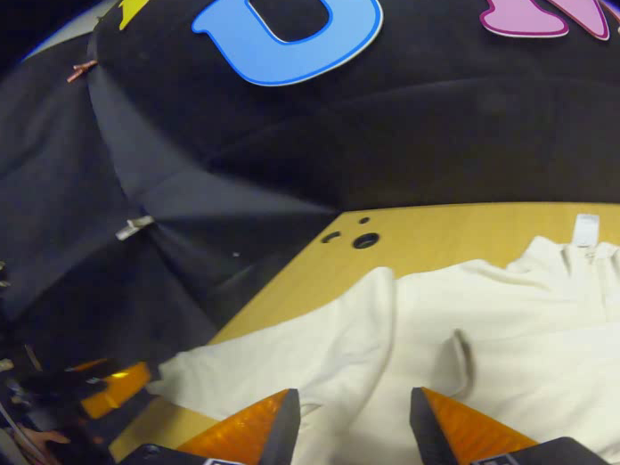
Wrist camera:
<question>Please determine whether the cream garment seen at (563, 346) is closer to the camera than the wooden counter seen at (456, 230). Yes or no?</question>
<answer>yes</answer>
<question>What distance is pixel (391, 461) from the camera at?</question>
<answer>0.139 metres</answer>
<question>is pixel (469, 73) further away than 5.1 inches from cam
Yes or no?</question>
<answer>yes</answer>
